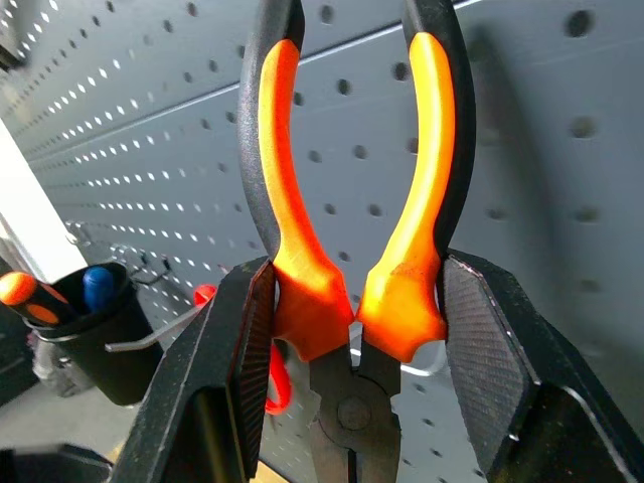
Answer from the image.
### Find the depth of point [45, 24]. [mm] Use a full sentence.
Point [45, 24] has a depth from the camera of 288 mm.

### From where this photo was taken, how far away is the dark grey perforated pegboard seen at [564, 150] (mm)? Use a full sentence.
As far as I can tell, the dark grey perforated pegboard seen at [564, 150] is 107 mm from the camera.

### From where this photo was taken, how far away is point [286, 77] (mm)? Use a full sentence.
The distance between the lens and point [286, 77] is 89 mm.

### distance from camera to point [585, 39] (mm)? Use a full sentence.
Point [585, 39] has a depth from the camera of 94 mm.

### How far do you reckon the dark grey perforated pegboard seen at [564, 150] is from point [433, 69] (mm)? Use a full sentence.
The estimated distance from point [433, 69] to the dark grey perforated pegboard seen at [564, 150] is 49 mm.

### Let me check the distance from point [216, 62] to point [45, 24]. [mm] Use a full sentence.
From point [216, 62] to point [45, 24] it is 198 mm.

